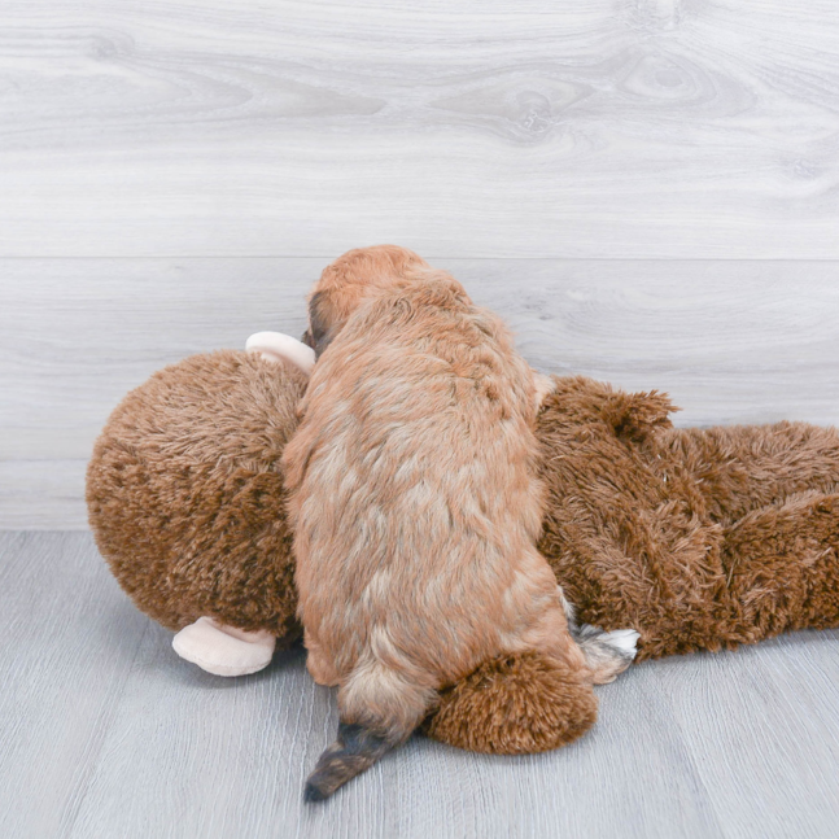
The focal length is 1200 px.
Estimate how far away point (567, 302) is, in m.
0.794
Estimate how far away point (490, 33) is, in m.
0.743
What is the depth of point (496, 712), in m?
0.597
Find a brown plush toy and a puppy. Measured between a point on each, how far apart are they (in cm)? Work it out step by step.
Brown plush toy: at (599, 534), depth ≈ 67.9 cm
Puppy: at (415, 503), depth ≈ 59.7 cm
Gap across the image ≈ 10.3 cm
Depth gap = 67.9 - 59.7 = 8.2 cm
Total distance = √(gap across the image² + depth gap²) = √(10.3² + 8.2²) = 13.2 cm
